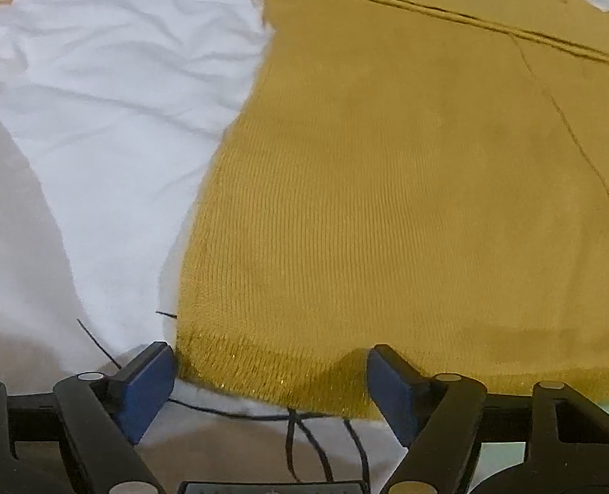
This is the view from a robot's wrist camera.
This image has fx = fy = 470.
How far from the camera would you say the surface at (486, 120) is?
23.8 cm.

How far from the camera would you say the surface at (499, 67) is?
28.5 cm.

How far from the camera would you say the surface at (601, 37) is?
36.9 cm.

